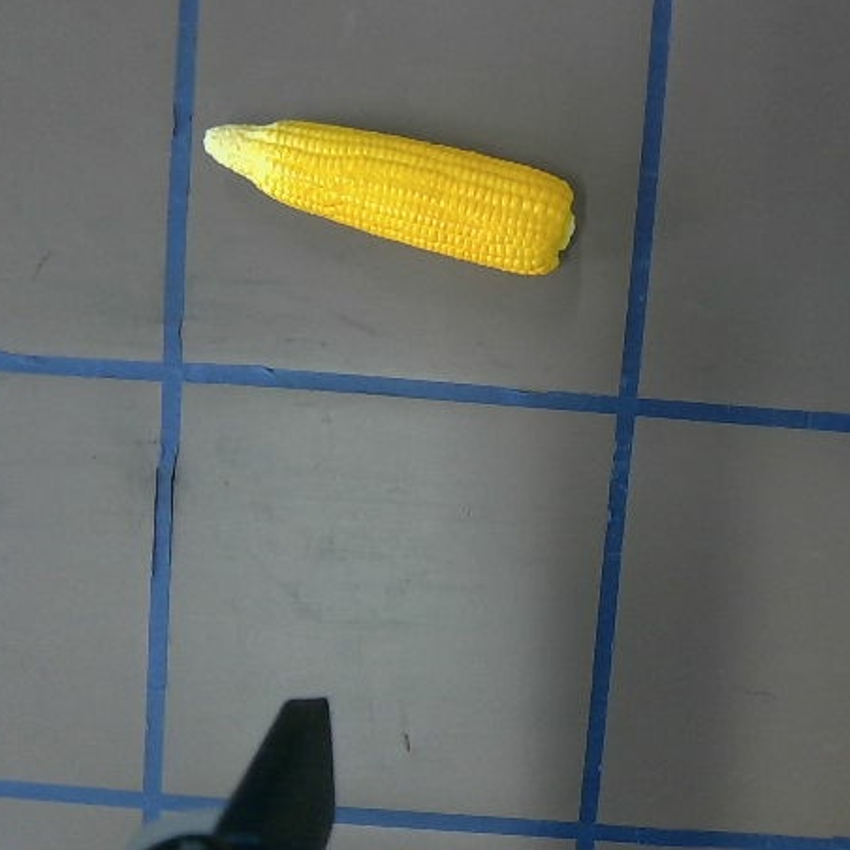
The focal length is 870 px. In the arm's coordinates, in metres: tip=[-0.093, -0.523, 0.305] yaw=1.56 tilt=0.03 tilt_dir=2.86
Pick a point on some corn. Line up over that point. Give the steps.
Corn: at (395, 196)
Spot straight below the gripper: (541, 466)
Gap right in the picture ≈ -0.067 m
Gap up in the picture ≈ 0.134 m
Picture right, in the arm's axes = (cos(yaw), sin(yaw)) = (cos(1.56), sin(1.56)) = (0.011, 1.000)
Picture up, in the arm's axes = (-sin(yaw), cos(yaw)) = (-1.000, 0.011)
Move = gap right · picture right + gap up · picture up = -0.067 · (0.011, 1.000) + 0.134 · (-1.000, 0.011) = (-0.135, -0.066) m
New position = tip + move = (-0.093, -0.523) + (-0.135, -0.066) = (-0.228, -0.589) m
Length of the move = √((-0.135)² + (-0.066)²) = 0.150 m
Already lined up (within 0.02 m)? 0.150 ≥ 0.02, so no
